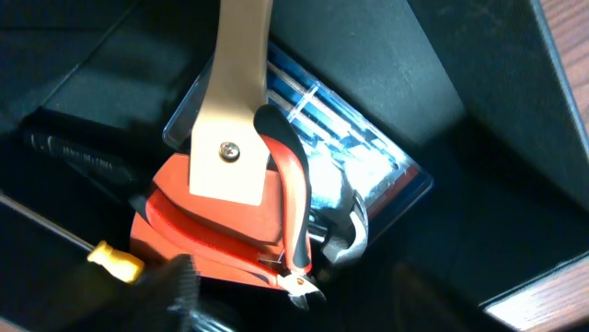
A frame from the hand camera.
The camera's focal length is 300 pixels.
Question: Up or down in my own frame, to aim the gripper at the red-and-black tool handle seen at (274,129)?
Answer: For pointing at the red-and-black tool handle seen at (274,129), the required vertical shift in the tool frame is up.

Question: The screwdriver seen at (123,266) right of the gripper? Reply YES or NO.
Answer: NO

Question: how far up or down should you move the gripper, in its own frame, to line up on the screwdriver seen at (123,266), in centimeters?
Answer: The up/down offset of the screwdriver seen at (123,266) from the tool axis, in the end effector's frame, is 4 cm down.

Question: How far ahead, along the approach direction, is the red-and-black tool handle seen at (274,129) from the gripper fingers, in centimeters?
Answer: The forward offset of the red-and-black tool handle seen at (274,129) from the gripper's fingertips along the gripper's pointing direction is 4 cm.

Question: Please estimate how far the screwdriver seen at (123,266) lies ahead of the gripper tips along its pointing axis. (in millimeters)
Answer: Projected onto the approach axis, the distance from the fingertips to the screwdriver seen at (123,266) comes to 38 mm.

